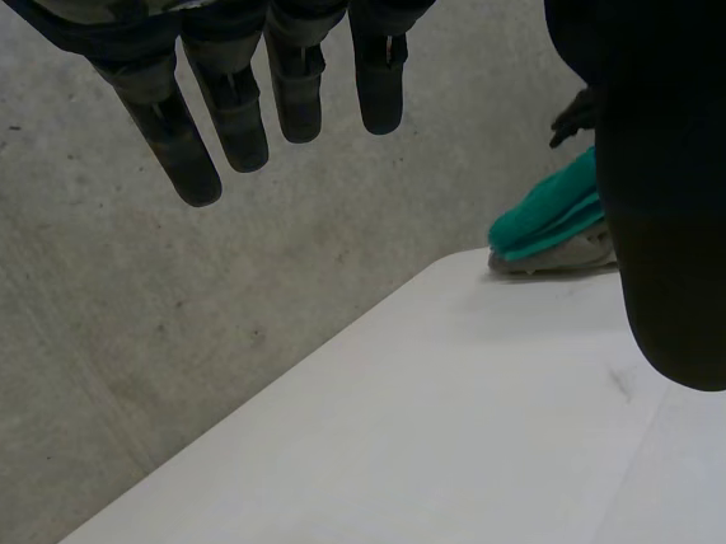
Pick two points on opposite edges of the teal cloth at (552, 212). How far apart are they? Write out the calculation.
True size ~ 7.7 cm
Opposite edges: (535, 187), (569, 237)
Apparent size = sqrt((569 - 535)**2 + (237 - 187)**2) = 60 px
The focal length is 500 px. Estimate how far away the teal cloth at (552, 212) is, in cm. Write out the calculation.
Depth = focal length * true size / apparent size = 500 * 7.7 / 60 = 64.2 cm
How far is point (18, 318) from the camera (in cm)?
54.7
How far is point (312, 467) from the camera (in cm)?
47.5
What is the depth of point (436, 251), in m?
1.018
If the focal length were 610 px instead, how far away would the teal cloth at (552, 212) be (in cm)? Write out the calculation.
Depth = focal length * true size / apparent size = 610 * 7.7 / 60 = 78.3 cm
